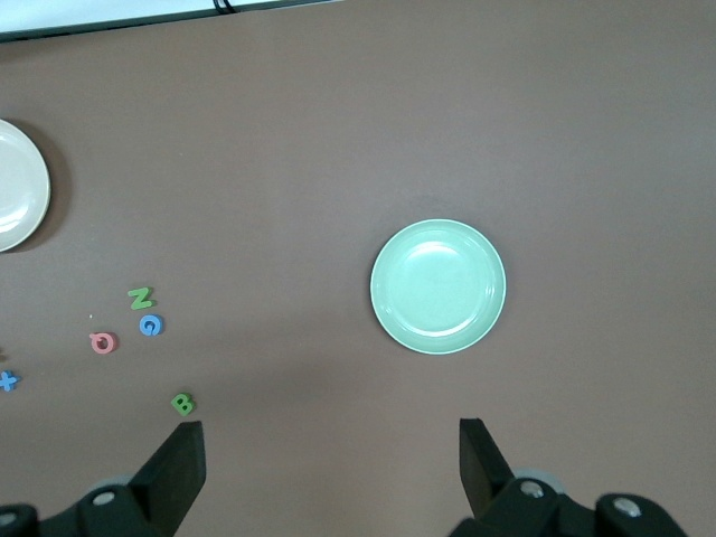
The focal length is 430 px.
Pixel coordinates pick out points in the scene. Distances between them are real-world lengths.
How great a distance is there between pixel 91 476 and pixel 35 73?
2.003 feet

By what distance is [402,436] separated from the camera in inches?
26.13

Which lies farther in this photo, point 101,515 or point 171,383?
point 171,383

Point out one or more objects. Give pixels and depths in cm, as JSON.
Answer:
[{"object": "green plate", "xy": [437, 288], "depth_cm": 65.0}]

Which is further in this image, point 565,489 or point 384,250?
point 565,489

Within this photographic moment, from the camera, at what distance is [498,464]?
0.116 m

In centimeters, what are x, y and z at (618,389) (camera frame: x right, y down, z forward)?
(39.7, 18.5, 66.2)

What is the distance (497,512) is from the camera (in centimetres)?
9.6

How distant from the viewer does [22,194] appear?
2.051 feet

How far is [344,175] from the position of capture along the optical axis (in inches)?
25.26

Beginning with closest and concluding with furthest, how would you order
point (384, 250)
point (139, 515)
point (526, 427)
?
point (139, 515)
point (384, 250)
point (526, 427)

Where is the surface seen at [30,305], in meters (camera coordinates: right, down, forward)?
(-0.498, 0.054, 0.647)

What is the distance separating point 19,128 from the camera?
0.632m

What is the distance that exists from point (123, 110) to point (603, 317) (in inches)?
30.83

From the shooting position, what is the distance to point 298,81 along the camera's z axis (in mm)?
632

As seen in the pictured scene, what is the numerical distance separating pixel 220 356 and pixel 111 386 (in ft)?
0.575

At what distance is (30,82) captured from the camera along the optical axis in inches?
24.75

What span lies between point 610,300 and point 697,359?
6.57 inches
